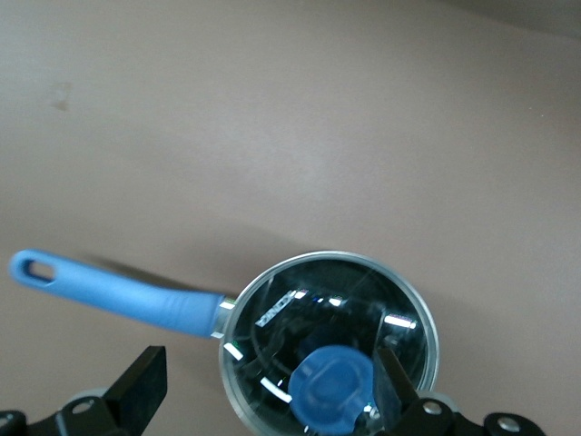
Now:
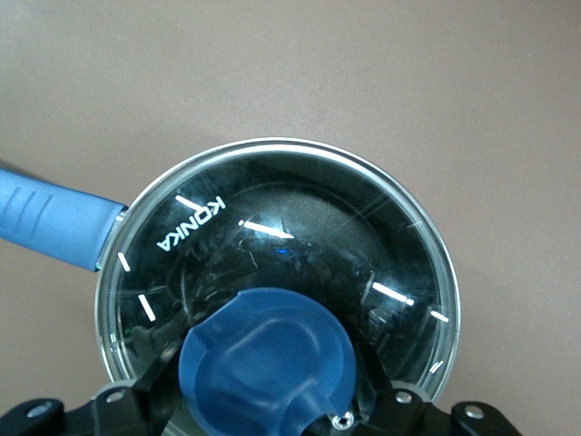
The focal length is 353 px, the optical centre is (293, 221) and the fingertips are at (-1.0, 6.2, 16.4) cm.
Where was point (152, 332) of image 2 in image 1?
[242, 366]
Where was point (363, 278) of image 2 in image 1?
[377, 316]
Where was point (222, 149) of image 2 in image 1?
[287, 261]
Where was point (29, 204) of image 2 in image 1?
[174, 306]
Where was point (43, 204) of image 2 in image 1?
[181, 304]
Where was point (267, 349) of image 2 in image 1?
[331, 377]
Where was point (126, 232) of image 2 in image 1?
[234, 317]
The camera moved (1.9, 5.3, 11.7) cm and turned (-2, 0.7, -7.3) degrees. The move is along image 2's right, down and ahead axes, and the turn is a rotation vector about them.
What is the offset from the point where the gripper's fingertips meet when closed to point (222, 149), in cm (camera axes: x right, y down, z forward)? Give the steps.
Same point in image 1: (287, 261)
Lens distortion: small
Without the rotation = (287, 261) rotated by (2, -0.7, 7.3) degrees = (278, 247)
Shift in y = 247 - 149 = 98 px
Pixels from centre = 247 - 221 = 26 px
Depth = (focal length * move down - pixels from centre * move ahead) / shift = (353 * 5.3 - 26 * 11.7) / 98 = (1870.9 - 304.2) / 98 = 1566.7 / 98 = 16.0 cm
Right of the camera = (x - centre x) * depth / focal length = (222 - 293) * 16.0 / 353 = -3.2 cm
Down from the camera = (y - centre y) * depth / focal length = (149 - 221) * 16.0 / 353 = -3.3 cm
Offset = (right, down, depth) - fingertips = (-3.2, -3.3, 16.0) - (-1.0, 6.2, 16.4) = (-2.2, -9.5, -0.4) cm
Would closing now pinch that exact spot? no
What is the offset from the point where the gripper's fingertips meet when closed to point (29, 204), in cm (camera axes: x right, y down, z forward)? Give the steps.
Same point in image 1: (174, 306)
Lens distortion: small
Without the rotation = (174, 306) rotated by (2, -0.7, 7.3) degrees = (161, 277)
Shift in x = 161 - 29 = 132 px
Pixels from centre = 161 - 293 = -132 px
Depth = (focal length * move right - pixels from centre * move ahead) / shift = (353 * 1.9 - (-132) * 11.7) / 132 = (670.7 - (-1544.4)) / 132 = 2215.1 / 132 = 16.8 cm
Right of the camera = (x - centre x) * depth / focal length = (29 - 293) * 16.8 / 353 = -12.6 cm
Down from the camera = (y - centre y) * depth / focal length = (204 - 221) * 16.8 / 353 = -0.8 cm
Offset = (right, down, depth) - fingertips = (-12.6, -0.8, 16.8) - (-1.0, 6.2, 16.4) = (-11.6, -7.0, 0.4) cm
Would closing now pinch that exact spot? no
